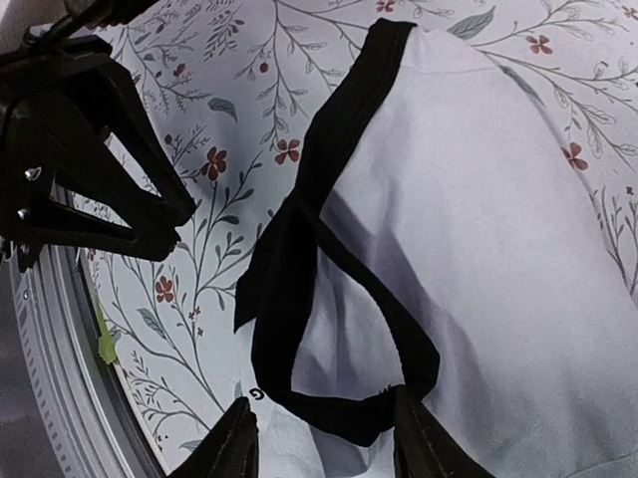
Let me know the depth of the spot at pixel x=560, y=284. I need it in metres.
0.097 m.
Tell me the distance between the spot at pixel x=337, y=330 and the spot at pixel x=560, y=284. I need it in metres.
0.083 m.
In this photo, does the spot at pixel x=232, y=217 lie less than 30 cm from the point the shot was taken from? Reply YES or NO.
YES.
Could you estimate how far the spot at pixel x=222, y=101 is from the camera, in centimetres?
18.9 cm.
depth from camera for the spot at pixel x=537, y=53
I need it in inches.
4.9 in.
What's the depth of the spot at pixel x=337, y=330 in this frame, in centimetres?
12.1 cm.
